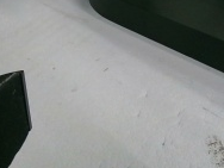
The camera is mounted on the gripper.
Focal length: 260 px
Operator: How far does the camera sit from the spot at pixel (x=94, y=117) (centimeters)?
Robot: It's about 18.7 centimeters away.
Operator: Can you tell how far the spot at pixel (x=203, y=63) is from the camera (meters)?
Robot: 0.219 meters.
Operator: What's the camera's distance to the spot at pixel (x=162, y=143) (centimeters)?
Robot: Approximately 17.0 centimeters.
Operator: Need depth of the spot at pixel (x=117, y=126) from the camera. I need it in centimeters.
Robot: It's roughly 18.1 centimeters from the lens.
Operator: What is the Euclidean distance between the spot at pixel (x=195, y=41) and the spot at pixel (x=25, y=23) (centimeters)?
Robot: The distance is about 17.4 centimeters.
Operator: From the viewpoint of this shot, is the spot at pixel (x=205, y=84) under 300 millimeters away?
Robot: Yes.
